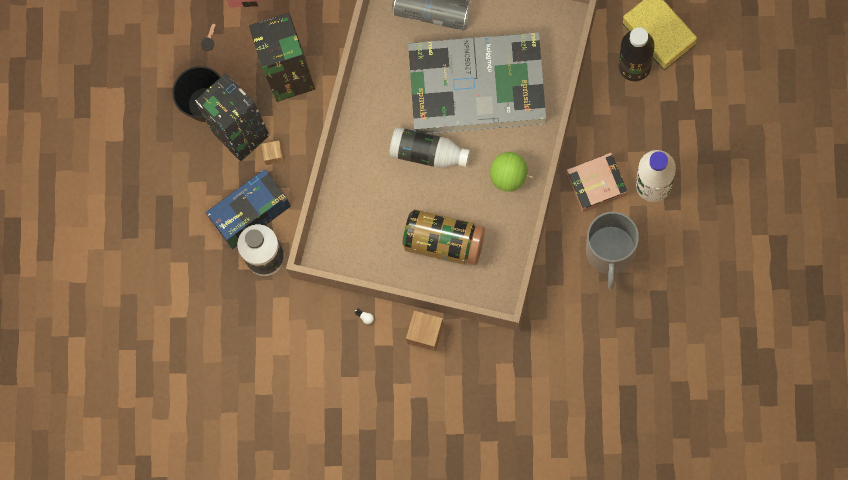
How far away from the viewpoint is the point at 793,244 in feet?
12.000

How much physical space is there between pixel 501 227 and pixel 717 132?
0.406 metres

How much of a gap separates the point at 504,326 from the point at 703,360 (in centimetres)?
33.8

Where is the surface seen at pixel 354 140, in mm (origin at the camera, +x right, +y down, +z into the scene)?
(-120, -172, 3735)

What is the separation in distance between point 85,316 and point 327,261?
16.70 inches

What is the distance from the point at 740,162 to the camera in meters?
3.693

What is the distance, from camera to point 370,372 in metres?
3.648

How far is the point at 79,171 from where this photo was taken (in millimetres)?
3752

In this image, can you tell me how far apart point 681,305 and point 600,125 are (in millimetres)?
342

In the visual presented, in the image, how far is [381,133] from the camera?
12.254 feet

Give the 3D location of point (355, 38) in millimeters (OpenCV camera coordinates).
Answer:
(-118, -347, 3726)

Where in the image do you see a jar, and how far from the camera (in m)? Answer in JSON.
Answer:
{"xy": [443, 237], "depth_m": 3.615}

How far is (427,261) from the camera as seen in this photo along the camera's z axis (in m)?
3.682

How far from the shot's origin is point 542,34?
375.8cm

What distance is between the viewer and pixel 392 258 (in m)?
3.686
